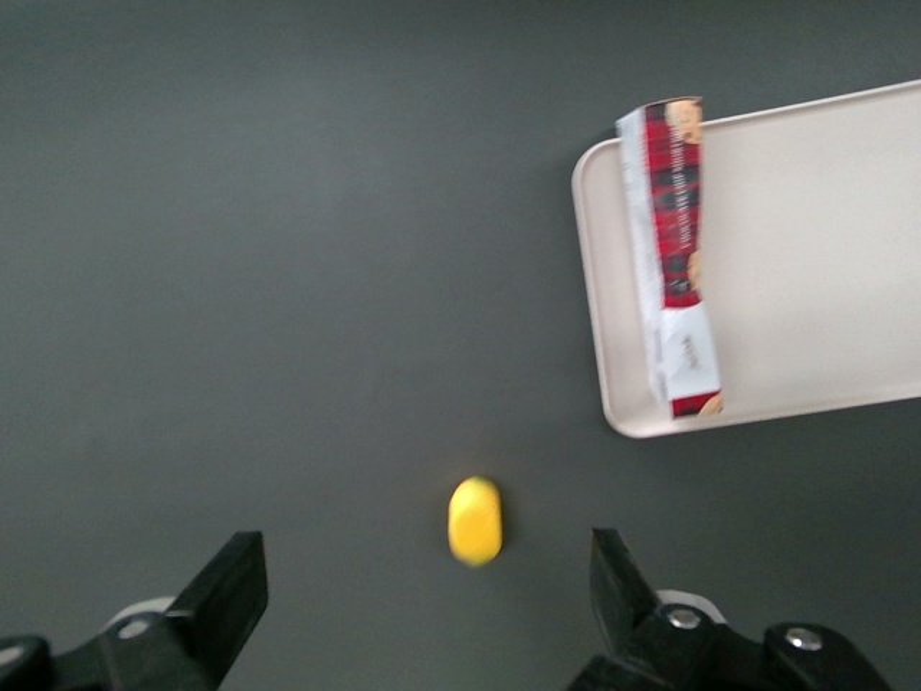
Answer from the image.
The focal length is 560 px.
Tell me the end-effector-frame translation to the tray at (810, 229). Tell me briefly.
11.9 inches right, 4.1 inches up and 12.5 inches forward from the fingertips.

